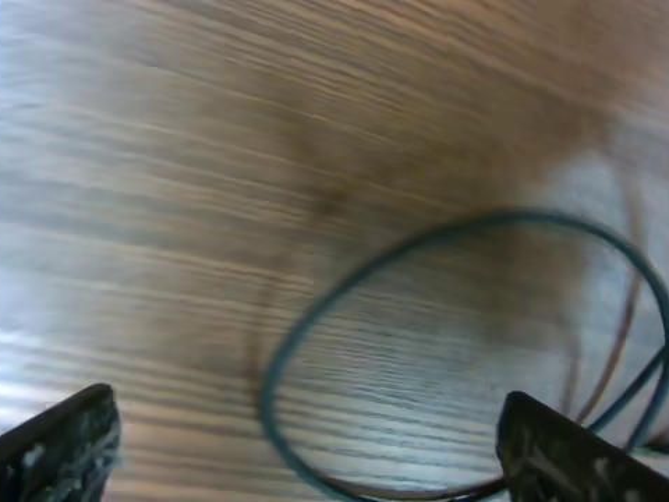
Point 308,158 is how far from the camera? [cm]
13.8 centimetres
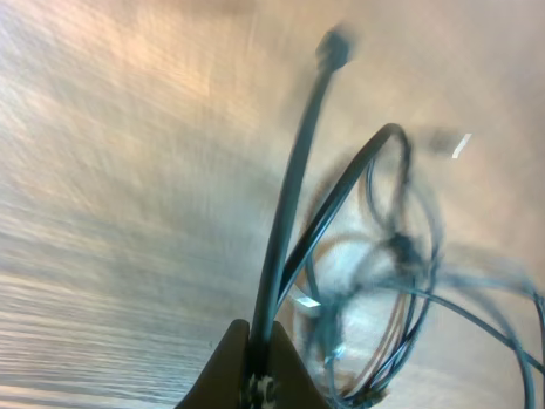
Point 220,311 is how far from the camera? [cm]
17.8 centimetres
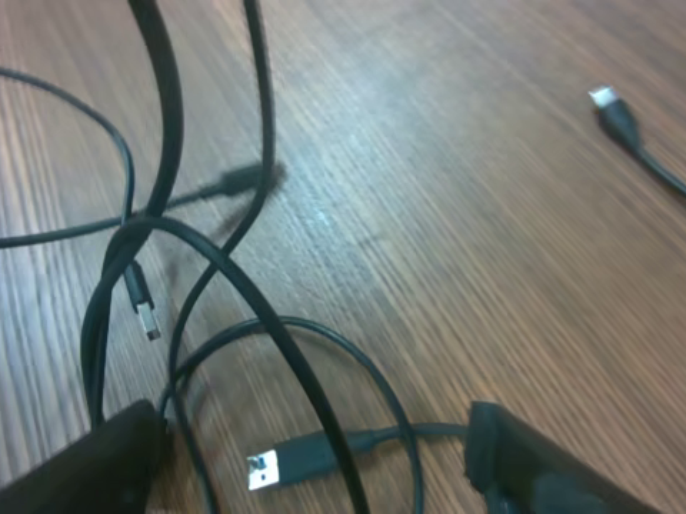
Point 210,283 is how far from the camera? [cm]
20.6 centimetres
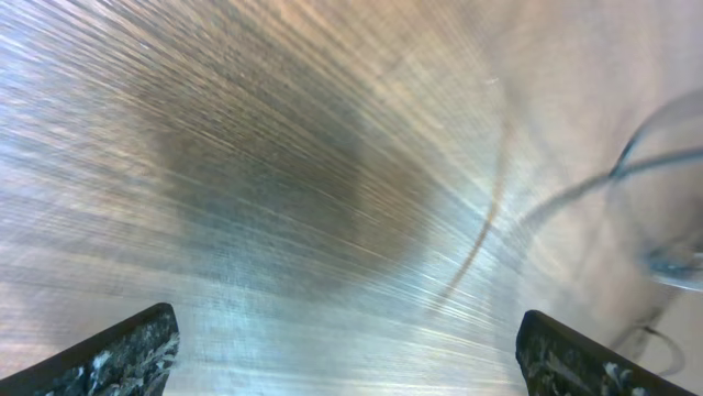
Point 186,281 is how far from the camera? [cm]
12.6 centimetres
